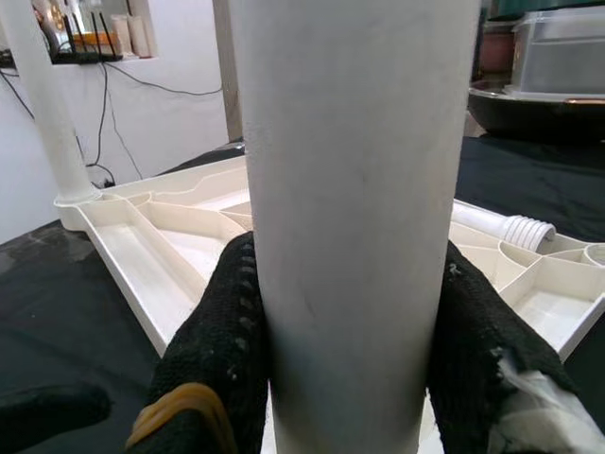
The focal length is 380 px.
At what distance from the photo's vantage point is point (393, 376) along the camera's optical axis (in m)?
0.066

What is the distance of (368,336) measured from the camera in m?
0.062

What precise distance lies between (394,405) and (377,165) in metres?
0.044

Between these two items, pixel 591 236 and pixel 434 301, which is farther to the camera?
pixel 591 236

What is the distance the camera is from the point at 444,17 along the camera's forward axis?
0.164 feet

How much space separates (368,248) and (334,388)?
2.8 centimetres

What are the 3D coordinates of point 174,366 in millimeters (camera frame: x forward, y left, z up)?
(56, 19, -21)

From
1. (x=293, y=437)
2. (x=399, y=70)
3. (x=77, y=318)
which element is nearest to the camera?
(x=399, y=70)

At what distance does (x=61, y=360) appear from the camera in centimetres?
22.2

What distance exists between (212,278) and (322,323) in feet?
0.078

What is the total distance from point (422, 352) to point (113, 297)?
0.831 ft

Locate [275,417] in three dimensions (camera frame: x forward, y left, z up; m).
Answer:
(0.078, 0.006, -0.040)

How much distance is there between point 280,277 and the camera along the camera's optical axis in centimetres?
6.2

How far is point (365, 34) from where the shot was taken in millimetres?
49

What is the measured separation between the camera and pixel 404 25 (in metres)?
0.049

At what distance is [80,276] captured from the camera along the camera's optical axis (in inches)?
11.55

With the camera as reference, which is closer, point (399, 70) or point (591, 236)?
point (399, 70)

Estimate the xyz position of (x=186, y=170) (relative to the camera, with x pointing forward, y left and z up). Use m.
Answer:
(0.381, 0.116, 0.052)

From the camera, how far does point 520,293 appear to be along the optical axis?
24.7 cm

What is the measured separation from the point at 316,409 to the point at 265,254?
0.101 feet

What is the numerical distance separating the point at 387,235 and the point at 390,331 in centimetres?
1.7

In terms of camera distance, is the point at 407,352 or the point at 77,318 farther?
the point at 77,318

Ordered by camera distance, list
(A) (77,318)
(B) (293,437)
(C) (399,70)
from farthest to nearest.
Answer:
(A) (77,318)
(B) (293,437)
(C) (399,70)
